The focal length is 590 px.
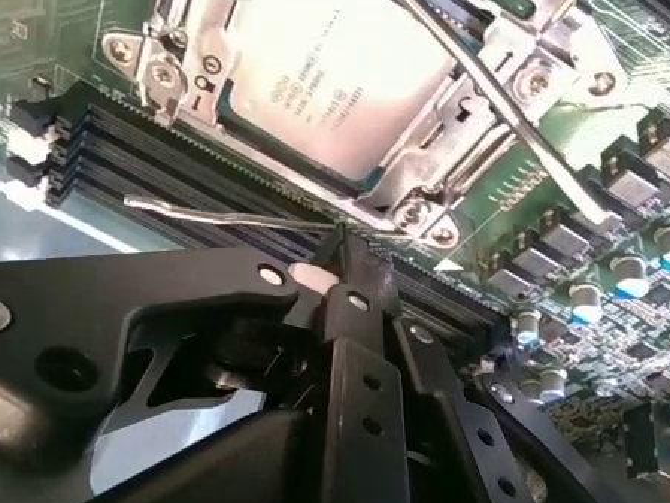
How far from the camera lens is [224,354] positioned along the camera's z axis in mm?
104

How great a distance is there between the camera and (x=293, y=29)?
0.401 feet

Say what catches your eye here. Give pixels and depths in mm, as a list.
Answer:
- cpu cover (196,38): 129 mm

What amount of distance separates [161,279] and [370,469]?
44mm

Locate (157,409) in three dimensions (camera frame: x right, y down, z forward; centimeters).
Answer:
(-3.0, 2.7, 9.8)

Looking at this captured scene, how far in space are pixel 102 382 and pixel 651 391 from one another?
0.18 meters

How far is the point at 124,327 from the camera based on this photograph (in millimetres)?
79

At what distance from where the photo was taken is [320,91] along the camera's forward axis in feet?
0.43

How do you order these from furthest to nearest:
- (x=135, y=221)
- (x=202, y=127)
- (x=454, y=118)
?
(x=135, y=221)
(x=202, y=127)
(x=454, y=118)

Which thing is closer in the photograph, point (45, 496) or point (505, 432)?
point (45, 496)

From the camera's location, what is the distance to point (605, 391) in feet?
0.64

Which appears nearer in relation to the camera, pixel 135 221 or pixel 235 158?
pixel 235 158

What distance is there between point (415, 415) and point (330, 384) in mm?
21

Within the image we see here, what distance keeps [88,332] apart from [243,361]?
0.04 m

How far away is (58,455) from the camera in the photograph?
6.5cm

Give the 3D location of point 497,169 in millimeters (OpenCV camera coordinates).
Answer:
(39, -20, 144)

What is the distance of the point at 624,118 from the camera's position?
12.7 cm

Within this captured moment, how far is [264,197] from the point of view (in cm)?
16.7
